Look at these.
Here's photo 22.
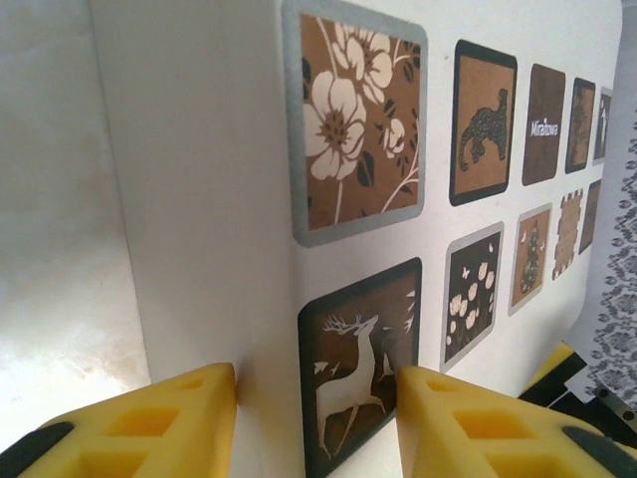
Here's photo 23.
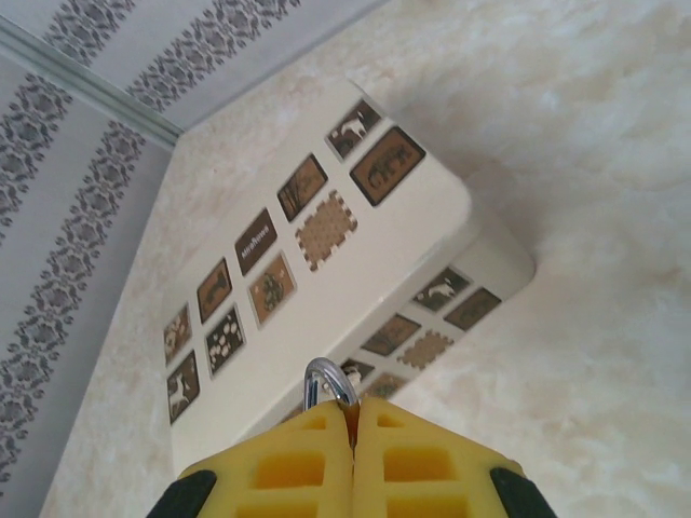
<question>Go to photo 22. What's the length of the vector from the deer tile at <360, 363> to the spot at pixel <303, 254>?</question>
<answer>3.0 cm</answer>
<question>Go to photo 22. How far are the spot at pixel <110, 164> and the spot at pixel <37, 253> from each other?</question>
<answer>3.3 cm</answer>
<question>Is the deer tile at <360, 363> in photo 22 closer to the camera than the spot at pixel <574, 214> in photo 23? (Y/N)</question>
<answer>Y</answer>
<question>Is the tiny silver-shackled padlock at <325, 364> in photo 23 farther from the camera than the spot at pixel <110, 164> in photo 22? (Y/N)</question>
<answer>N</answer>
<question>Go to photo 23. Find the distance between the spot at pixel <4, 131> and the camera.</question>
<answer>66.3 cm</answer>
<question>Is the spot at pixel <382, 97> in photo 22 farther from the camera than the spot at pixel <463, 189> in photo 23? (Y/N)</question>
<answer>N</answer>
